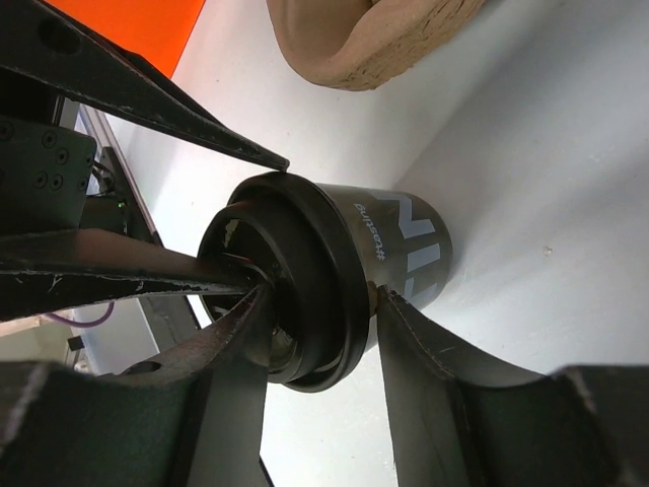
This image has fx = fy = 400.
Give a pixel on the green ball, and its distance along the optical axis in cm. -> There isn't a green ball in this view.
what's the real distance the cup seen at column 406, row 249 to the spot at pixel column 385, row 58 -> I'd say 7.6 centimeters.
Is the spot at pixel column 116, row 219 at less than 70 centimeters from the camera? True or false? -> true
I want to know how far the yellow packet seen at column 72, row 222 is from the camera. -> I can't tell, because I don't see any yellow packet.
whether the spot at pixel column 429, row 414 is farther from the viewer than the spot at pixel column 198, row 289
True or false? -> false
